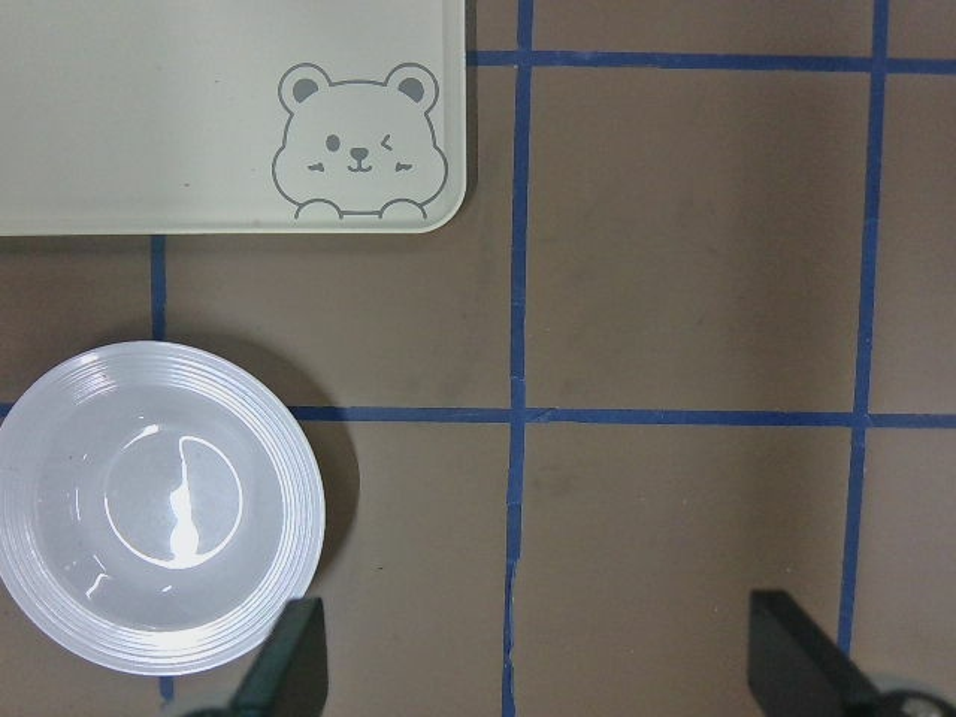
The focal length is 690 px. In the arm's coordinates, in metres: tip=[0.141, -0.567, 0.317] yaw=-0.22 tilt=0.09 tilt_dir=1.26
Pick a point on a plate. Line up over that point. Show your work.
Plate: at (165, 499)
Going straight down, the gripper lands at: (497, 431)
Offset right in the image ≈ -0.231 m
Offset up in the image ≈ -0.041 m
Image right, in the arm's axes = (cos(yaw), sin(yaw)) = (cos(-0.22), sin(-0.22)) = (0.976, -0.218)
Image up, in the arm's axes = (-sin(yaw), cos(yaw)) = (0.218, 0.976)
Move = offset right · image right + offset up · image up = -0.231 · (0.976, -0.218) + (-0.041) · (0.218, 0.976) = (-0.234, 0.010) m
Goal = tip + move = (0.141, -0.567) + (-0.234, 0.010) = (-0.093, -0.557) m
Distance to move = √((-0.234)² + 0.010²) = 0.234 m
Already lined up (within 0.02 m)? 0.234 ≥ 0.02, so no
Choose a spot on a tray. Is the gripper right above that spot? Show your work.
Tray: at (171, 115)
Going straight down, the gripper lands at: (497, 431)
Offset right in the image ≈ -0.210 m
Offset up in the image ≈ 0.217 m
Image right, in the arm's axes = (cos(yaw), sin(yaw)) = (cos(-0.22), sin(-0.22)) = (0.976, -0.218)
Image up, in the arm's axes = (-sin(yaw), cos(yaw)) = (0.218, 0.976)
Move = offset right · image right + offset up · image up = -0.210 · (0.976, -0.218) + 0.217 · (0.218, 0.976) = (-0.158, 0.258) m
Goal = tip + move = (0.141, -0.567) + (-0.158, 0.258) = (-0.017, -0.309) m
Distance to move = √((-0.158)² + 0.258²) = 0.303 m
Lined up (within 0.02 m)? 0.303 ≥ 0.02, so no
